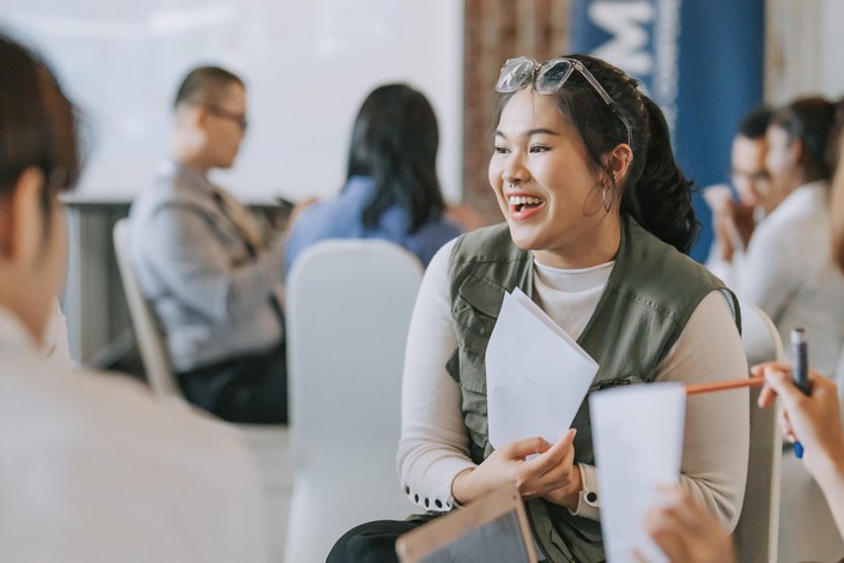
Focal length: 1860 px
Along its longest axis, how long is the black pen at x=799, y=369? Answer: My estimate is 0.14 m.
How do the blurred man with glasses at x=211, y=261 and the black pen at x=799, y=369 compare, which is closer to the camera? Answer: It looks like the black pen is nearer.
